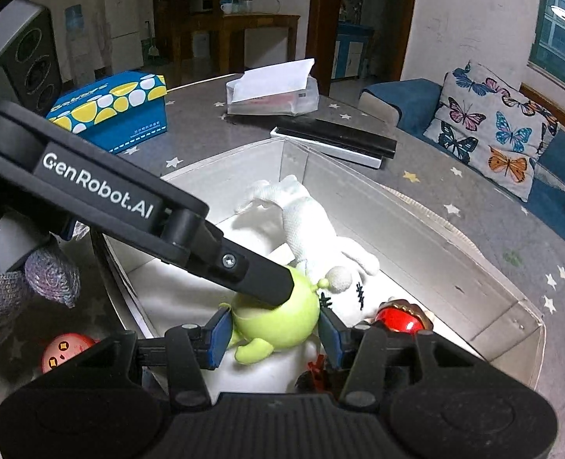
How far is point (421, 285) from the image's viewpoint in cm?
21.8

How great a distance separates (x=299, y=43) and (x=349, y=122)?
7.145ft

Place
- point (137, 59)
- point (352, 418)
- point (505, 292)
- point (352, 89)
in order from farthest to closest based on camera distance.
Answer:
point (137, 59), point (352, 89), point (505, 292), point (352, 418)

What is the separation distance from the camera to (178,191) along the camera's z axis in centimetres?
7.6

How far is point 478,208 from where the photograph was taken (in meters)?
0.34

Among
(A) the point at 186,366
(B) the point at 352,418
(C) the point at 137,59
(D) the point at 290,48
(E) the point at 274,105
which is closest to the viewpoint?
(B) the point at 352,418

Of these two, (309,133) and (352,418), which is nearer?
(352,418)

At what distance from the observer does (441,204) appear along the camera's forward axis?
0.33 metres

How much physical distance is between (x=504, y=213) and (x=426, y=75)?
1.70 metres

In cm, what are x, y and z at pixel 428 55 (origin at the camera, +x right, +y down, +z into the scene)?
(95.1, -114.3, 146.4)

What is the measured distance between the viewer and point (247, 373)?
0.18 m

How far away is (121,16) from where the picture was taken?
2.73m

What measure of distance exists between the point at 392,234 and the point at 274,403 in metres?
0.20

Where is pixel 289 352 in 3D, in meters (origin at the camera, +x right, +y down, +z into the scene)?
(0.005, 0.086, 0.189)

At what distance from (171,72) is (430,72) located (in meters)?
2.75

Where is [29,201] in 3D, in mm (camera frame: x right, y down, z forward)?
(-100, -13, 82)

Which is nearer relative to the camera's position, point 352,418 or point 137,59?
point 352,418

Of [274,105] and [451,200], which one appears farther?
[274,105]

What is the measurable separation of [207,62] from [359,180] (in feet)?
12.56

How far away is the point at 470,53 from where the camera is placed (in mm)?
1250

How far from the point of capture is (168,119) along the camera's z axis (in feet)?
1.50

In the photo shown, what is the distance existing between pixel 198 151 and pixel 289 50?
93.44 inches

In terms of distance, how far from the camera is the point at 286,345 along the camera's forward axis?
13.8 centimetres
